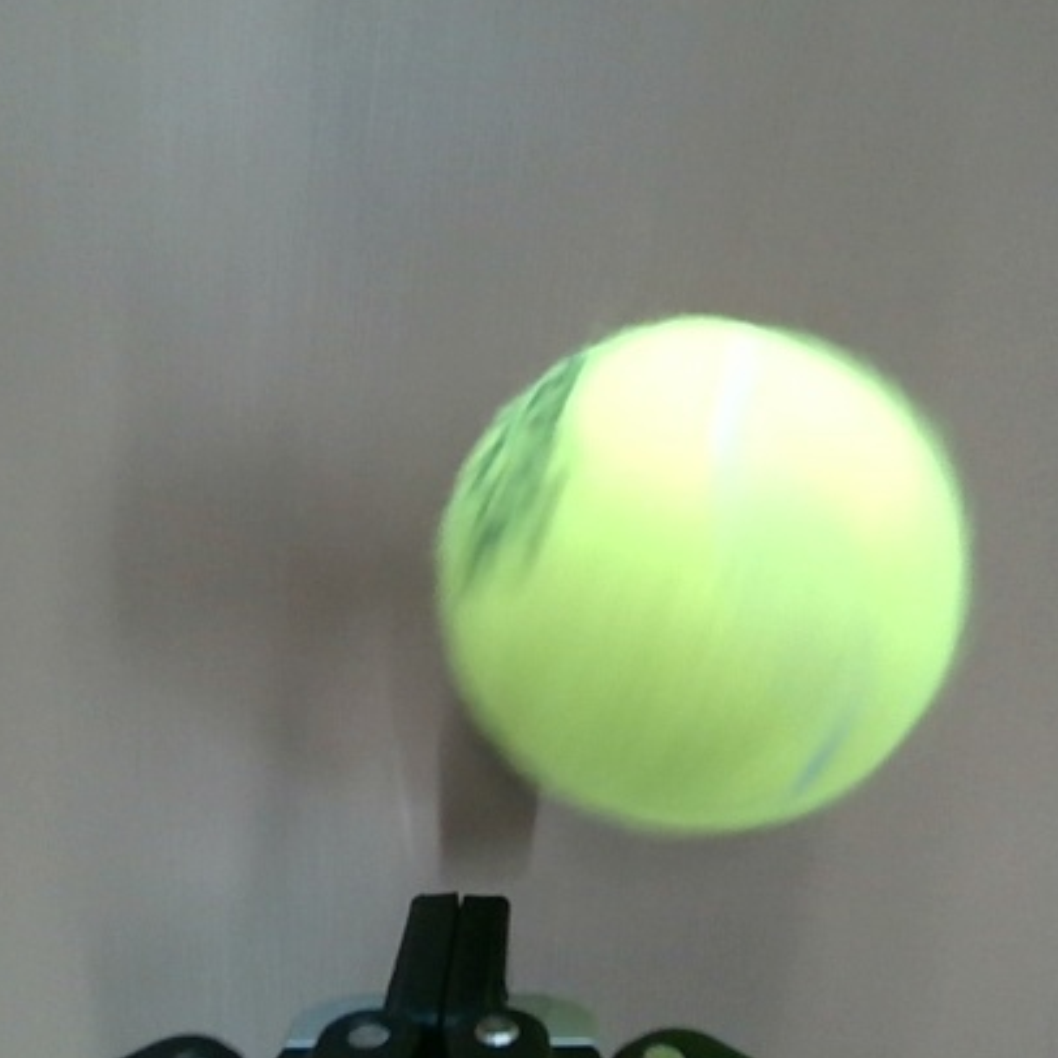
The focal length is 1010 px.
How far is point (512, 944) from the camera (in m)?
0.170
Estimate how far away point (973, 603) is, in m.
0.167
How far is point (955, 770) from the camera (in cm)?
17.3
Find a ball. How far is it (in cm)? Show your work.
Pixel: (704, 538)
Edges: (436, 574), (968, 574)
Apparent span = 968 − 436 = 532 px
Physical span ≈ 7.7 cm
Distance from the camera = focal length × physical span ÷ apparent span = 1010 × 7.7 ÷ 532 = 14.6 cm
